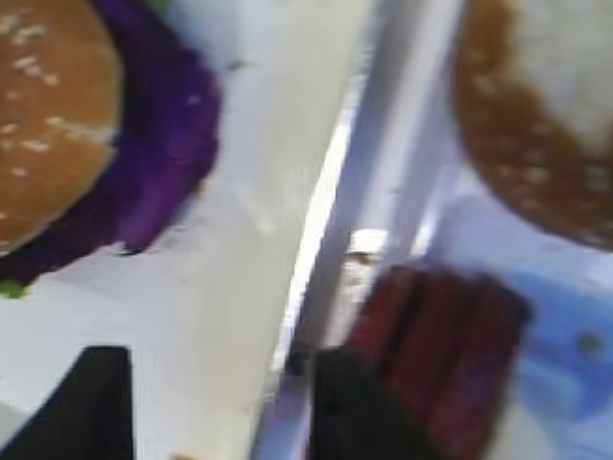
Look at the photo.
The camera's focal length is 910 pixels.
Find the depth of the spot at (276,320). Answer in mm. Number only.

278

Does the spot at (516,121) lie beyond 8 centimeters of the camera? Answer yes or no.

yes

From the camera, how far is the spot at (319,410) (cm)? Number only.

10.9

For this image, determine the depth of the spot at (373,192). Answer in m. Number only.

0.263

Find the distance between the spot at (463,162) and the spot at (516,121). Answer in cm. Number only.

7.1

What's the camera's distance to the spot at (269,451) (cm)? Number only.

29.6

